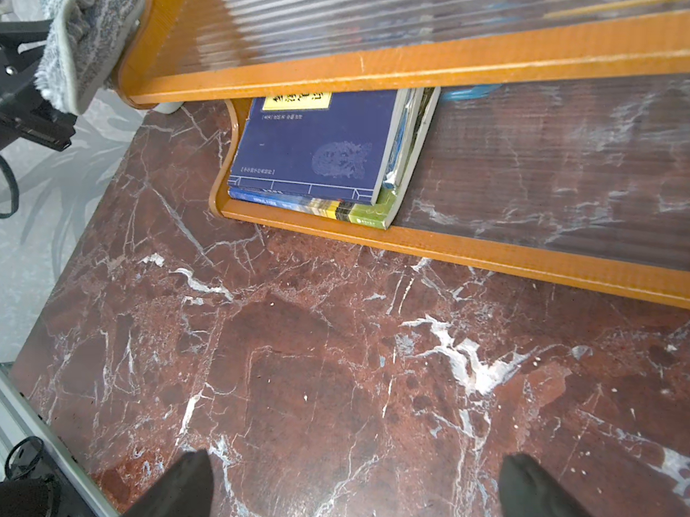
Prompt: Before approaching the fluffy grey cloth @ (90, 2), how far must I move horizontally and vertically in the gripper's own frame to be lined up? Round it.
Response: left 22 centimeters, up 12 centimeters

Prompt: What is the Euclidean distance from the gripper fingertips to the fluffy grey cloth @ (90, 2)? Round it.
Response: 38 centimeters

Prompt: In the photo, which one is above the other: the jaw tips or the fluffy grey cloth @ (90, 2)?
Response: the fluffy grey cloth @ (90, 2)

